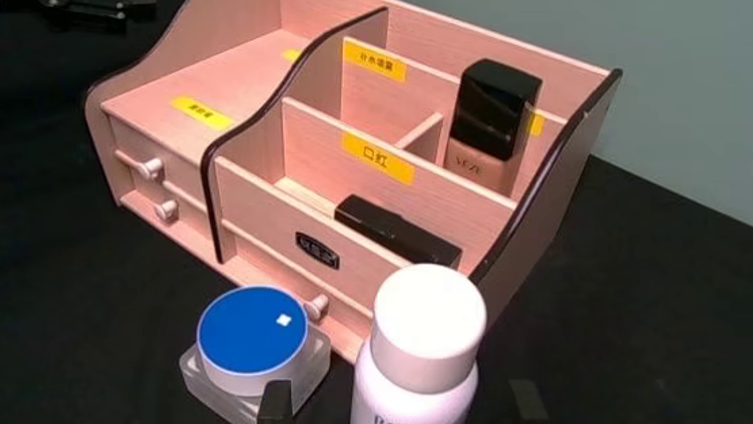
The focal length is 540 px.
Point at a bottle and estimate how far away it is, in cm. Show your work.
Location: (412, 379)
Endpoints: (356, 379), (472, 398)
Size in pixels = sqrt((472 - 356)^2 + (398 - 379)^2) = 118 px
True size ≈ 3.9 cm
Depth = focal length * true size / size in pixels = 540 * 3.9 / 118 = 17.8 cm
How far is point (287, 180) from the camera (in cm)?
36.3
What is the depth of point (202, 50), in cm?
39.6
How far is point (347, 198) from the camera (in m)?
0.322
